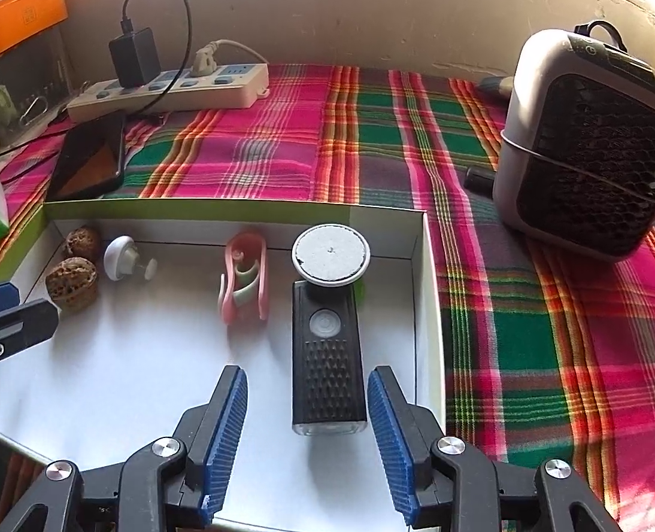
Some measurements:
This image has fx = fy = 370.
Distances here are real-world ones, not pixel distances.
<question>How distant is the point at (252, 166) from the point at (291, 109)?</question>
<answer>It comes to 106mm.</answer>
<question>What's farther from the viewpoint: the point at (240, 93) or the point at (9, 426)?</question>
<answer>The point at (240, 93).</answer>
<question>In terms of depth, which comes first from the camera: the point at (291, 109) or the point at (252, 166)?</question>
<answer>It's the point at (252, 166).</answer>
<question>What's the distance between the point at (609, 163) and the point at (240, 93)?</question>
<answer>I'd say 310mm.</answer>
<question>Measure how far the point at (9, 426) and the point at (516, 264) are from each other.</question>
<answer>Approximately 299mm.</answer>
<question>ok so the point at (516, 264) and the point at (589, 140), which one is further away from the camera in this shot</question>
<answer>My answer is the point at (516, 264).</answer>
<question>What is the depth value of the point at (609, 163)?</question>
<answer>About 151mm from the camera.</answer>
